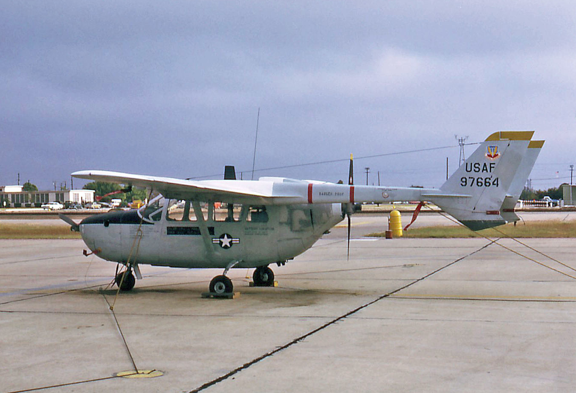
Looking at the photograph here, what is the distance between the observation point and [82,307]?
1123cm

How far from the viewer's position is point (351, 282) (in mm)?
14489

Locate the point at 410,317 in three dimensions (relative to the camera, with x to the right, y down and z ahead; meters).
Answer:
(1.97, 1.96, 9.73)

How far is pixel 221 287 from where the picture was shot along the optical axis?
40.1 ft

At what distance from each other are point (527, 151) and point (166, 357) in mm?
11067

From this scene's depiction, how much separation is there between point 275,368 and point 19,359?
10.3 feet

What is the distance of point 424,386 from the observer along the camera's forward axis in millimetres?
5913

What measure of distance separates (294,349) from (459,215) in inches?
239

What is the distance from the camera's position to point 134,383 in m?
6.11

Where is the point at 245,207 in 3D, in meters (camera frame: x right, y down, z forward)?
(-0.91, 0.24, 12.95)

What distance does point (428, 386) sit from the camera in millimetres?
5902

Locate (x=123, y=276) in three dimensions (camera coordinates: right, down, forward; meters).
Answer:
(-3.64, 1.78, 13.27)

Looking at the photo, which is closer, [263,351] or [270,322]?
[263,351]

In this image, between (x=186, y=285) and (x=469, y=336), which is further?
(x=186, y=285)

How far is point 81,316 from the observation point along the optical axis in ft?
33.6

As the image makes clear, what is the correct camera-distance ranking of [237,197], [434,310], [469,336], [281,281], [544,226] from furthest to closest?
[544,226] > [281,281] > [237,197] > [434,310] > [469,336]

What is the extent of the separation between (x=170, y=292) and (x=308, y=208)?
3.61 meters

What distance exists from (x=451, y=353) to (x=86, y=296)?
8274mm

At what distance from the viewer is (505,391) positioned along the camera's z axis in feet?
18.9

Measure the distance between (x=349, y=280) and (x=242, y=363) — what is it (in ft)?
27.5

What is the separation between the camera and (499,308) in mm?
10680

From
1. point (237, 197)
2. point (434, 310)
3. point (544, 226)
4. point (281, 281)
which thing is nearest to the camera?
point (434, 310)

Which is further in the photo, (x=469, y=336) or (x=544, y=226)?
(x=544, y=226)
